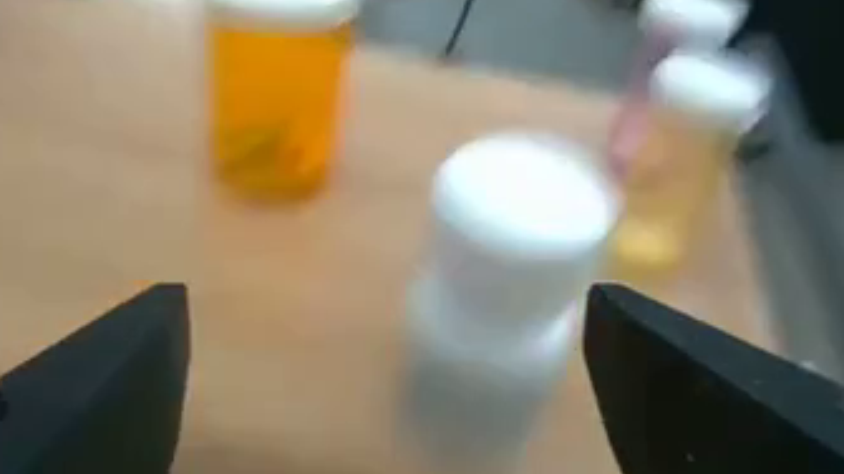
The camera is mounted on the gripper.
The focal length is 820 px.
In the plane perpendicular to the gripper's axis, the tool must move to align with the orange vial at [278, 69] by 2.2 centimetres left and 0.4 centimetres up.
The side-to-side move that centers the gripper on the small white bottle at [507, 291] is 2.5 centimetres right.
